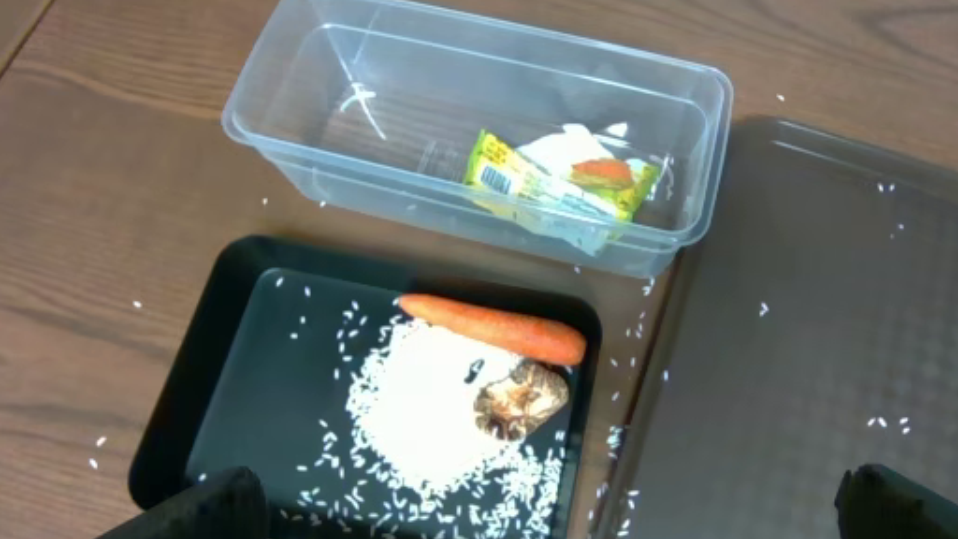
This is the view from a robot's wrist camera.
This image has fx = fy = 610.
From the fingertips, the distance to the carrot @ [537, 337] comes to 32 cm.
Relative to my fingers, the black tray @ [249, 393] is on my left.
As far as I can tell, the black tray @ [249, 393] is 42 cm from the camera.
